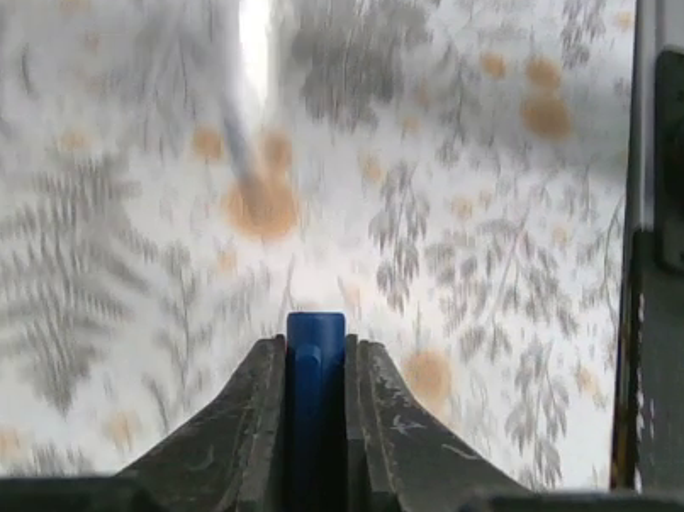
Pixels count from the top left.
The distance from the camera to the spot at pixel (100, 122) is 45.3 cm.
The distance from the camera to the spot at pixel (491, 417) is 41.6 cm.
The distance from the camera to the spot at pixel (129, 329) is 39.8 cm.
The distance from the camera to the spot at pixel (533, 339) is 44.3 cm.
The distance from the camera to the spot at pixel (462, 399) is 41.7 cm.
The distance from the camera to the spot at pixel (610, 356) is 44.8 cm.
